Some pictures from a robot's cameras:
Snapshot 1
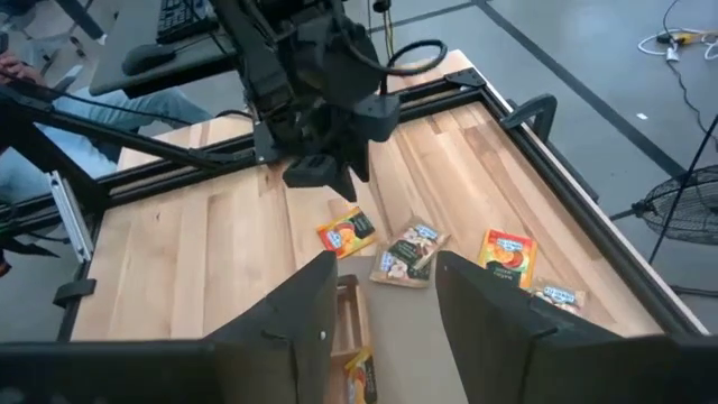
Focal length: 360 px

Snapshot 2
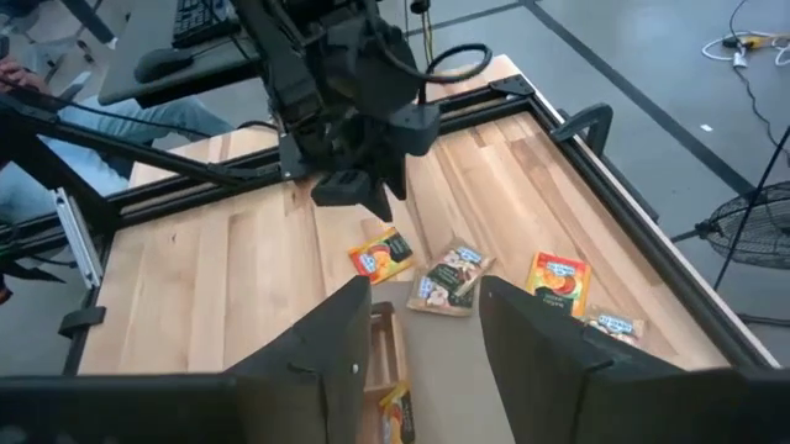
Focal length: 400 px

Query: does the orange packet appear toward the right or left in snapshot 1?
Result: Right.
